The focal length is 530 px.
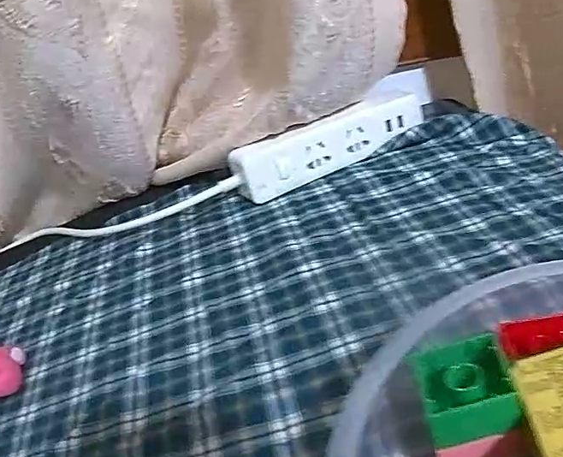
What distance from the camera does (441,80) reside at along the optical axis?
1.889ft

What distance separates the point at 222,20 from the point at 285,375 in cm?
37.2

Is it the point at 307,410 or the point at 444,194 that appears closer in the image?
the point at 307,410

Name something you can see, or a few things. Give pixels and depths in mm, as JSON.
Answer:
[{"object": "blue-and-white plaid cloth", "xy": [203, 329], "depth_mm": 304}, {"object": "white power strip", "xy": [325, 155], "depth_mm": 455}]

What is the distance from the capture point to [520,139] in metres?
0.44

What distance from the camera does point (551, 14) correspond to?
0.46 metres

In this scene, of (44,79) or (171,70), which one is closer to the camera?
(44,79)

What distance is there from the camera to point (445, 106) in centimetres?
56.9

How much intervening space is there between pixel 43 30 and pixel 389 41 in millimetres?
279

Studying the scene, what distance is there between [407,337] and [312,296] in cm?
10.0

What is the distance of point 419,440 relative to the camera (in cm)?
19.6

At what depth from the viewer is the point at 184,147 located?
19.68 inches

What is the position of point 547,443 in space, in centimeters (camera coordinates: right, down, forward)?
(8.4, 6.0, 13.8)

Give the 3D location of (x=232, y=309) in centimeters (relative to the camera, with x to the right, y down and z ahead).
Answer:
(-3.0, 4.9, 31.4)

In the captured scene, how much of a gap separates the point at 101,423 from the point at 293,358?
10.7 cm

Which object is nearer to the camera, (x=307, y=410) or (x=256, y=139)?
(x=307, y=410)

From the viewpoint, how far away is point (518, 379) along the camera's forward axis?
0.17m

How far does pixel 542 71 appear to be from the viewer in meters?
0.51
